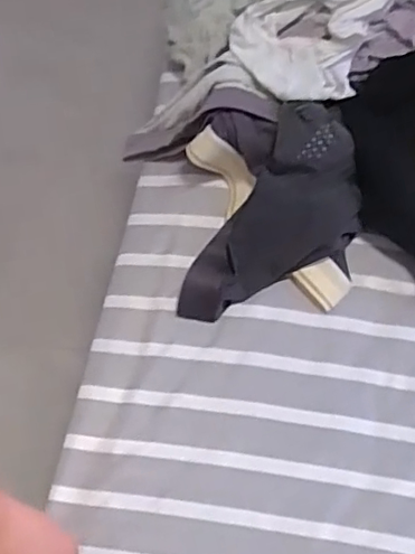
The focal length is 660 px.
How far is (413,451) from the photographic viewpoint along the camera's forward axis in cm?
54.8

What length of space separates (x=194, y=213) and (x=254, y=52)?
0.16m

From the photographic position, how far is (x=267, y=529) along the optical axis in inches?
21.00

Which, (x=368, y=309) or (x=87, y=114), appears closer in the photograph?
(x=368, y=309)

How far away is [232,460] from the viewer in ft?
1.82

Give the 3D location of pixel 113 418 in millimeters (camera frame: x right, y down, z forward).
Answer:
(-82, 124, 586)

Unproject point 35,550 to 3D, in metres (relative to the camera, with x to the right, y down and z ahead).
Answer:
(-0.123, 0.195, 0.481)

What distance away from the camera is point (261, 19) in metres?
0.64

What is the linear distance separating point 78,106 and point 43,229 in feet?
0.75

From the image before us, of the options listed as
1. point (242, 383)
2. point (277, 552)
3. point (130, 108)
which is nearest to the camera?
point (277, 552)

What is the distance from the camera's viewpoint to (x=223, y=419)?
1.869ft

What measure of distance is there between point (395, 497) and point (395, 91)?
368mm

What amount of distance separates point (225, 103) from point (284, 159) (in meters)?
0.08

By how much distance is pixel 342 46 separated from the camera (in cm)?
60.2

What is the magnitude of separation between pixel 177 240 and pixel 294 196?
0.12 metres

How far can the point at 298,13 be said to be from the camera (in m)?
0.63

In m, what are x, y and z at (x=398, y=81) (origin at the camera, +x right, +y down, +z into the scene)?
(0.183, -0.187, 0.620)

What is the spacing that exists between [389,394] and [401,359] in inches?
1.30

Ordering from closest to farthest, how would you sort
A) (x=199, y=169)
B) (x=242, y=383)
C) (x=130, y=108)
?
(x=242, y=383), (x=199, y=169), (x=130, y=108)

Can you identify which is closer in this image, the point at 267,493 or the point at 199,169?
the point at 267,493

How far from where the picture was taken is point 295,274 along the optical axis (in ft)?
1.97

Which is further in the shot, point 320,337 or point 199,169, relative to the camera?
point 199,169

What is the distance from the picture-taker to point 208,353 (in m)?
0.60
